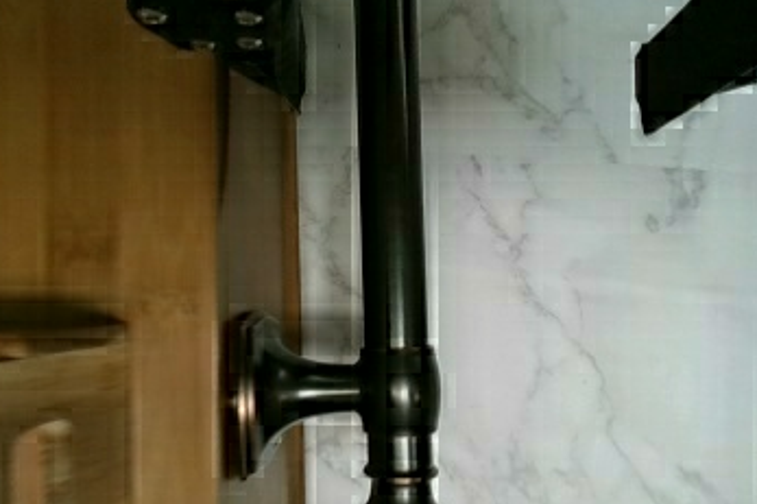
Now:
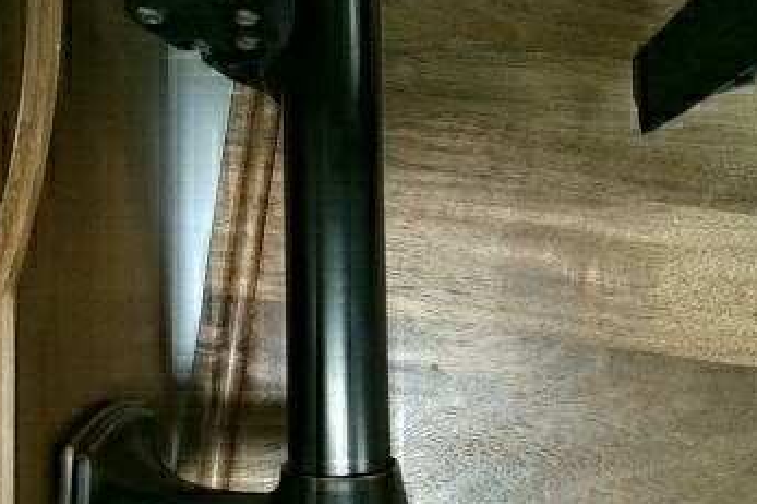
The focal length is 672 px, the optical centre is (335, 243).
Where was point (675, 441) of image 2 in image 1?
out of view
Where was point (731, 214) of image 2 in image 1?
out of view
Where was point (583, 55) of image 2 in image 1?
out of view
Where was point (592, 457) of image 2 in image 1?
out of view
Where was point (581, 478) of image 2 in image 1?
out of view
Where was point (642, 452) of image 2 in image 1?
out of view
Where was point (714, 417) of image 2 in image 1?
out of view
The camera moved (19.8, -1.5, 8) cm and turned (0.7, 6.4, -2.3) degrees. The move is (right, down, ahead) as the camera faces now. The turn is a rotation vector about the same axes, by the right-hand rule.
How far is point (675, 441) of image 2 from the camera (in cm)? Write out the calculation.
Match in image 1: out of view, so can't triangulate
Estimated depth ≈ 20.2 cm
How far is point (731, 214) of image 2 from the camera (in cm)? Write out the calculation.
Match in image 1: out of view, so can't triangulate
Estimated depth ≈ 20.5 cm
